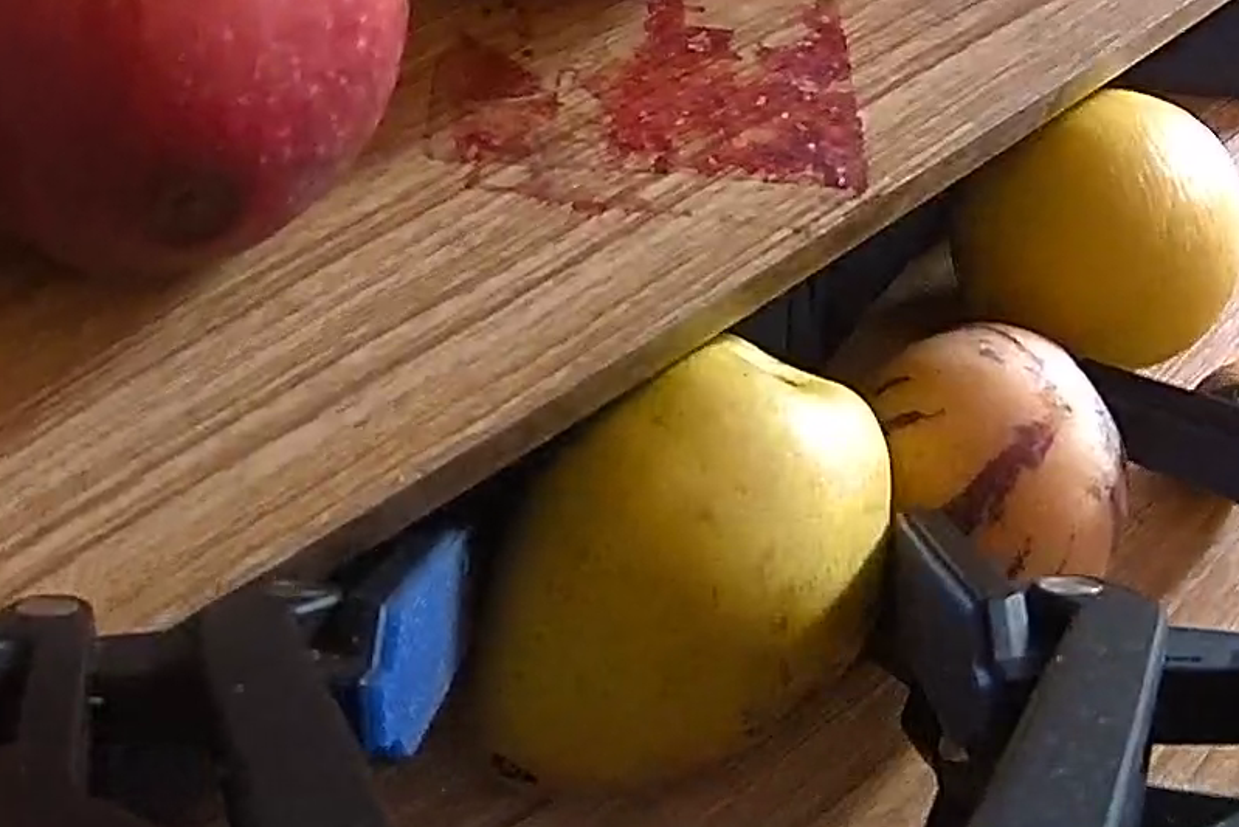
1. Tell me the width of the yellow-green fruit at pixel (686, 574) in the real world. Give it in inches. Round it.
It measures about 2in.
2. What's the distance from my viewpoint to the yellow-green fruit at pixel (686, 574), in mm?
It's roughly 134mm from the lens.
